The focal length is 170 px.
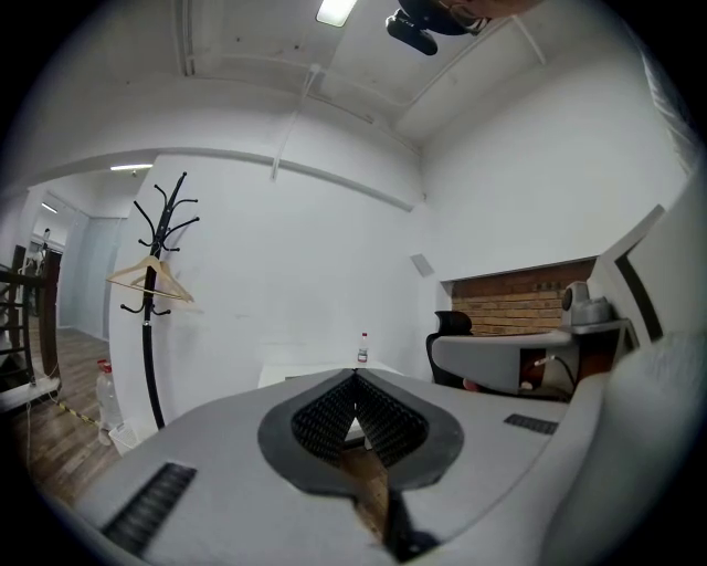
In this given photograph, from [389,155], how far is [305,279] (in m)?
1.601

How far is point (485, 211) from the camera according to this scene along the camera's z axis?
106.0cm

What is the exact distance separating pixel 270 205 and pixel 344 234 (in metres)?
0.584

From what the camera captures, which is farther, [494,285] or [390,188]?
[390,188]

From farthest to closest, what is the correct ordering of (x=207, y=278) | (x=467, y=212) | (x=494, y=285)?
1. (x=467, y=212)
2. (x=494, y=285)
3. (x=207, y=278)

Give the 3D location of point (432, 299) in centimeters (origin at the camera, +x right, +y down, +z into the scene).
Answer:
(70.3, 15.4, 140.9)

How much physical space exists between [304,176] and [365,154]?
2.259 feet

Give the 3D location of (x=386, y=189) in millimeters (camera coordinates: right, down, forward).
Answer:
(300, -870, 1434)

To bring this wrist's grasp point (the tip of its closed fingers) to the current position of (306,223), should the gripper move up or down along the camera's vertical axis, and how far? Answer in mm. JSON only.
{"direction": "up", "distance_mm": 472}

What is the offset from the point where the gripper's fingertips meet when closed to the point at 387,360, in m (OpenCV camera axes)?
(0.261, 0.591, 1.158)

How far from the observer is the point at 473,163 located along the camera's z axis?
3.692 feet

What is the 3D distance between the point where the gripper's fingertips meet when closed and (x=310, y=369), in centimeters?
100.3

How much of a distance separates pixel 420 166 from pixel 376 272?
5.097 feet

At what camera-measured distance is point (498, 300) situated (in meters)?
1.046

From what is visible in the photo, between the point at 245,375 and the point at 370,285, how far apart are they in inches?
42.08

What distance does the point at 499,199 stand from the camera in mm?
948

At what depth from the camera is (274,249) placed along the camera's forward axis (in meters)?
1.024

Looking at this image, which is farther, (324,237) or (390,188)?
(390,188)

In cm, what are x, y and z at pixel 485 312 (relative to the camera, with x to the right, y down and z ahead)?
(105.9, 24.5, 112.9)

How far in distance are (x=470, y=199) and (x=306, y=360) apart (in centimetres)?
181.1

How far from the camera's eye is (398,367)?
1.305 m

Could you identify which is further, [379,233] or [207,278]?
[379,233]

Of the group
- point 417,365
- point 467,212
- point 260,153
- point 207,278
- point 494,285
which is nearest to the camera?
point 207,278

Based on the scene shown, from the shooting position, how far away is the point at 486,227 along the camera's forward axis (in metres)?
1.054

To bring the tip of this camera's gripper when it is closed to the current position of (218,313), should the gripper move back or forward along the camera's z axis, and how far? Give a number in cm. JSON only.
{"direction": "forward", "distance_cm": 72.1}

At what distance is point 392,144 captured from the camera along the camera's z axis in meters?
1.601

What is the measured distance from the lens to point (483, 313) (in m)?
1.145
